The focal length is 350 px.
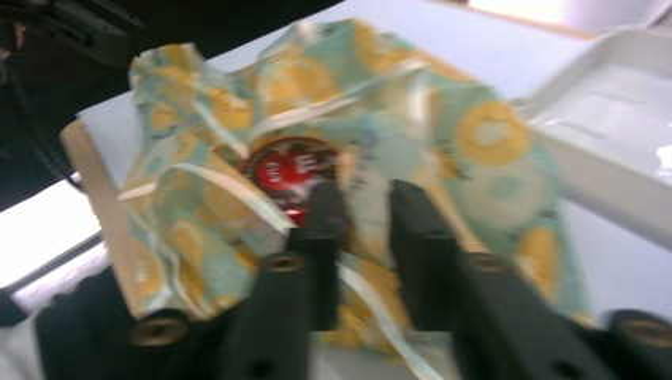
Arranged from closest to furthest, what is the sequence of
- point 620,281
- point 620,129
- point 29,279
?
point 620,281 < point 620,129 < point 29,279

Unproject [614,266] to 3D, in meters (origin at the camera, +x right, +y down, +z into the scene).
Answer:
(0.179, 0.050, 0.220)

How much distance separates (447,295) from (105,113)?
0.46m

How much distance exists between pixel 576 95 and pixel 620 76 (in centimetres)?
5.9

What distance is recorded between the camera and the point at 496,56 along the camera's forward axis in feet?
1.31

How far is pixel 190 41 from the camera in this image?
1.17 m

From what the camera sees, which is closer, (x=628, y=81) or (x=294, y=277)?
(x=294, y=277)

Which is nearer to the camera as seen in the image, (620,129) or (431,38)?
(620,129)

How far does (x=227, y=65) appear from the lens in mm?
454

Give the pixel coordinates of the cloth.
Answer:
(468, 119)

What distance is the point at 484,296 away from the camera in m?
0.06

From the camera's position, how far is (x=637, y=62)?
346 millimetres

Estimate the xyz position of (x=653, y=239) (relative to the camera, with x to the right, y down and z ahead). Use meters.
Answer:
(0.212, 0.034, 0.228)

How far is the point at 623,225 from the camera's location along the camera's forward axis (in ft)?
0.78

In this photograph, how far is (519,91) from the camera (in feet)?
1.16

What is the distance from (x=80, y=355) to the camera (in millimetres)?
299

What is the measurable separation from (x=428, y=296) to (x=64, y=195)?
1.42 m

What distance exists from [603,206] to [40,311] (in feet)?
1.71
